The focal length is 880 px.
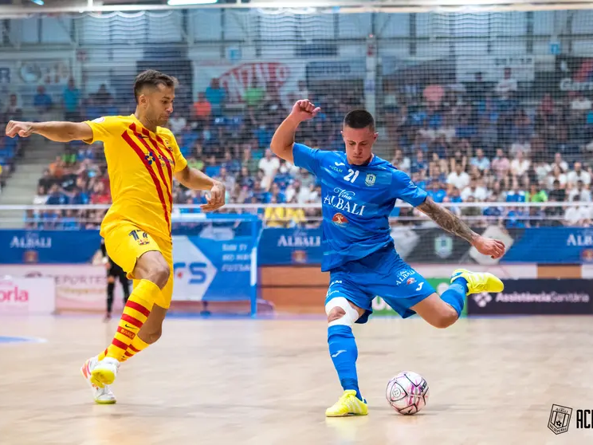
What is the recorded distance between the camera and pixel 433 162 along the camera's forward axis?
66.3ft

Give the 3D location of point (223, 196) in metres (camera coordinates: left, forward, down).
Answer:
(0.57, 6.86, -0.20)

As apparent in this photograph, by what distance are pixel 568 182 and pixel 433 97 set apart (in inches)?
156

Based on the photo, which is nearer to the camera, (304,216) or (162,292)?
(162,292)

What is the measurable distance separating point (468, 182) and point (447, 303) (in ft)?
44.4

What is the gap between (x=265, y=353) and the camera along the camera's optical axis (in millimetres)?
10594

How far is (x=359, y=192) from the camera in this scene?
6353 millimetres

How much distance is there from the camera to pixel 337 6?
20.1 meters

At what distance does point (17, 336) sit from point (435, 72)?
12263 mm

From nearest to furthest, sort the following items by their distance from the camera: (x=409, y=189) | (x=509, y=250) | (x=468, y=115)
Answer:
(x=409, y=189), (x=509, y=250), (x=468, y=115)

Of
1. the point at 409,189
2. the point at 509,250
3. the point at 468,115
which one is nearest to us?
the point at 409,189

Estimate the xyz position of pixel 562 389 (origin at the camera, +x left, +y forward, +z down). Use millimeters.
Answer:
(-2156, 7121, 1355)

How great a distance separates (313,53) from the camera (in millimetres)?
22137

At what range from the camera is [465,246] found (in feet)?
57.7

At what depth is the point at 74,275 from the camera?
18643mm

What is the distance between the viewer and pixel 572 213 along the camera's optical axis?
1806 cm

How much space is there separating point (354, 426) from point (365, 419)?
0.31 meters

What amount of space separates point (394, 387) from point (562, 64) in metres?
17.2

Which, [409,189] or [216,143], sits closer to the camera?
[409,189]

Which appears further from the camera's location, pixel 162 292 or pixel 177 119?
pixel 177 119

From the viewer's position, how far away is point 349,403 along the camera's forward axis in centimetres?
577

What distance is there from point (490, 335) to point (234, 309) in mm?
6575

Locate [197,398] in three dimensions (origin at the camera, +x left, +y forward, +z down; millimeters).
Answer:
(764, 6803, 1353)
